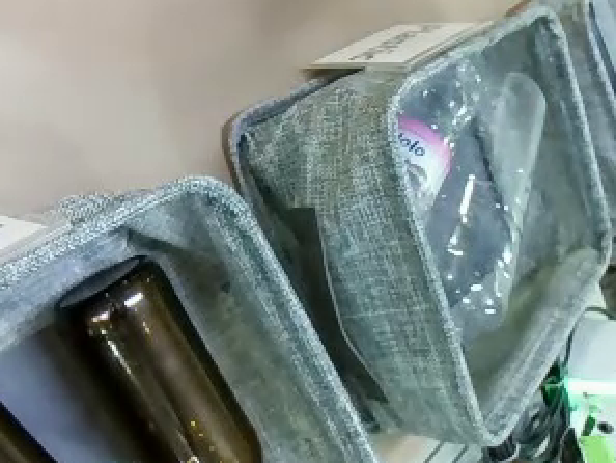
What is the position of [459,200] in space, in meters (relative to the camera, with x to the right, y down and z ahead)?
(0.118, -0.025, 0.580)

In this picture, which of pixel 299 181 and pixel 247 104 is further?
pixel 247 104

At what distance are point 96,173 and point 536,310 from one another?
13.41 inches

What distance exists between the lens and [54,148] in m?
0.36

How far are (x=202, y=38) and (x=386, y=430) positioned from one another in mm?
267

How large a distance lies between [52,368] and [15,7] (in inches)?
7.13

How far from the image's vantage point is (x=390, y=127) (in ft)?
1.18

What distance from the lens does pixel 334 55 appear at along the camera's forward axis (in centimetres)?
49.9

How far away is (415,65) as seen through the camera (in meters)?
0.41

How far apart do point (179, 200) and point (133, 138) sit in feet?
0.25

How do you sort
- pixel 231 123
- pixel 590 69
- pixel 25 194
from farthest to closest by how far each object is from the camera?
pixel 590 69
pixel 231 123
pixel 25 194

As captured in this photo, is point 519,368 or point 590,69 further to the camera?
point 590,69

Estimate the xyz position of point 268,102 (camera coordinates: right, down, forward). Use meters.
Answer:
(-0.024, -0.079, 0.456)

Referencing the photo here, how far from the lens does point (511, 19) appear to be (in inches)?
19.52

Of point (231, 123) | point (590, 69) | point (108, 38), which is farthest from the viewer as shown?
point (590, 69)

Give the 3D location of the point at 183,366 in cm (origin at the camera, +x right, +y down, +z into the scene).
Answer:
(-5.6, 6.0, 33.2)

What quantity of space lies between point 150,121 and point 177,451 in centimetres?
17.6

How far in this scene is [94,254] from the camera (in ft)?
1.14

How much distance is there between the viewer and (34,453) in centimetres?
28.2

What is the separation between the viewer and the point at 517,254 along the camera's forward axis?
2.010 ft

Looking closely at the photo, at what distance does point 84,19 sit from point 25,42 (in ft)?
0.13

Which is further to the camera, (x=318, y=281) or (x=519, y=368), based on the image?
(x=519, y=368)

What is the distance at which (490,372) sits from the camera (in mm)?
493
